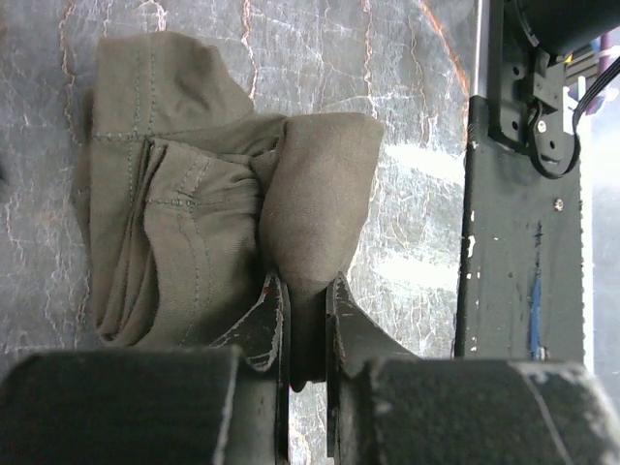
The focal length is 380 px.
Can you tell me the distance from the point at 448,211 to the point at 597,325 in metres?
0.157

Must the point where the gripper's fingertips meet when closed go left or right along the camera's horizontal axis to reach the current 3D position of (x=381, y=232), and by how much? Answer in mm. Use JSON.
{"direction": "right", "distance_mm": 35}

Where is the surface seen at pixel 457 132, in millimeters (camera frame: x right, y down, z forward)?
(87, -62, 230)

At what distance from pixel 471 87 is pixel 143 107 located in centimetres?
20.2

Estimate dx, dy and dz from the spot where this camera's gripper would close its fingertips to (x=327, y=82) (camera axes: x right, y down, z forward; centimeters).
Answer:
(0.8, -9.4, 4.0)

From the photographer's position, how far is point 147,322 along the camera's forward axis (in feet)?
0.398

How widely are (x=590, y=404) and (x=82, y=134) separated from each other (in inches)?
6.20

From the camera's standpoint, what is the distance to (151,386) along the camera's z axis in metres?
0.033

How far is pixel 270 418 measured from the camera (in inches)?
2.63

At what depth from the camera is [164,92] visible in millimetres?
126

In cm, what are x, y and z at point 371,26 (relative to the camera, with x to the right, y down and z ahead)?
(3.1, -11.4, 20.8)

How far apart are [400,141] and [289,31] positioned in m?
0.080

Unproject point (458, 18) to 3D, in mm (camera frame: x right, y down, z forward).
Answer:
(93, -140, 244)

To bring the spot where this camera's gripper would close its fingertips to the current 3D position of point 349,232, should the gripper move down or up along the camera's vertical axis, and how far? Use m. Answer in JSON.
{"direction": "up", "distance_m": 0.019}

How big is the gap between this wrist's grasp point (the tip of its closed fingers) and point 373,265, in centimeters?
5.0

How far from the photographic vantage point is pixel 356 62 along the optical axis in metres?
0.200

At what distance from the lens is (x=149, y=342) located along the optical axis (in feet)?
0.381

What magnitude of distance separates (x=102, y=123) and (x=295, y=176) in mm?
65

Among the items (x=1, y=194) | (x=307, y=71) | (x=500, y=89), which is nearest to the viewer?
(x=1, y=194)

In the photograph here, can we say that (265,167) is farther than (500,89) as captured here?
No

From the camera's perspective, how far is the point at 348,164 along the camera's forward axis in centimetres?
13.7

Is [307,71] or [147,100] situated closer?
[147,100]

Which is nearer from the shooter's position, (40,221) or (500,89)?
(40,221)

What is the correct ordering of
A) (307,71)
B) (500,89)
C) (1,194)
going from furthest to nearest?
1. (500,89)
2. (307,71)
3. (1,194)

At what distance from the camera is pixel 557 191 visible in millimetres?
264

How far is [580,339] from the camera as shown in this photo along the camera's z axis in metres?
0.258

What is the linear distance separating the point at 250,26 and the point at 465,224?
0.156 metres
